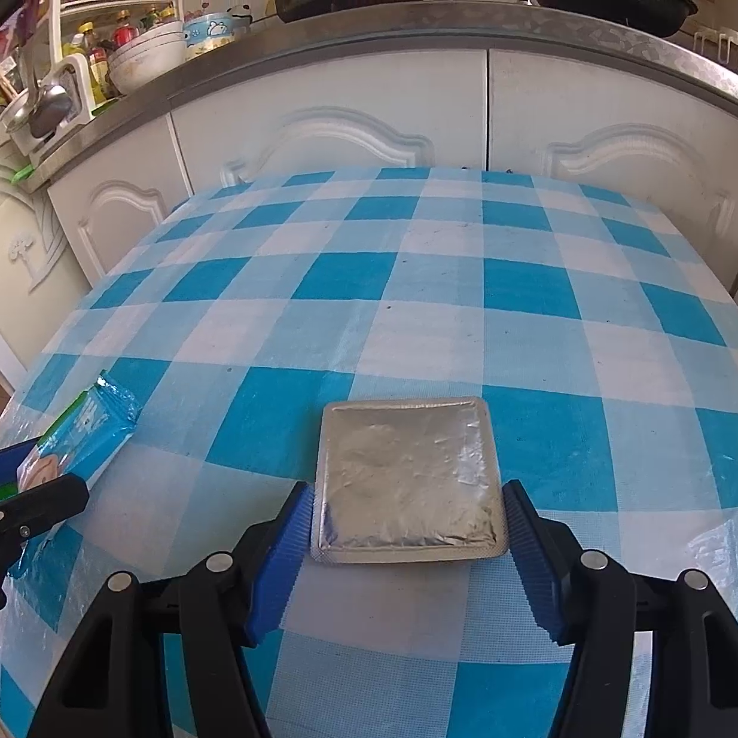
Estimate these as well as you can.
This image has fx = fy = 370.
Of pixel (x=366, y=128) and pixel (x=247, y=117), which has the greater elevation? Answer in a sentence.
Pixel (x=247, y=117) is higher.
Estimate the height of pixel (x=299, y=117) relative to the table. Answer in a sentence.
It's 7.5 cm up.
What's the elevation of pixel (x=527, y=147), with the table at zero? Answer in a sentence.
It's 3.3 cm up.
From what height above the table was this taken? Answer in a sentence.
It's 12.2 cm up.
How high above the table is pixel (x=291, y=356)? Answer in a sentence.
It's 0.0 cm up.
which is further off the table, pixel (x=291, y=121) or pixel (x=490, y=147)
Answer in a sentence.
It's pixel (x=291, y=121).
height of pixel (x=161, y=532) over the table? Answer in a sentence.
Its height is 0.0 cm.
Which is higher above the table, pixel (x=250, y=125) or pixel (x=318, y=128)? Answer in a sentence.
It's pixel (x=250, y=125).
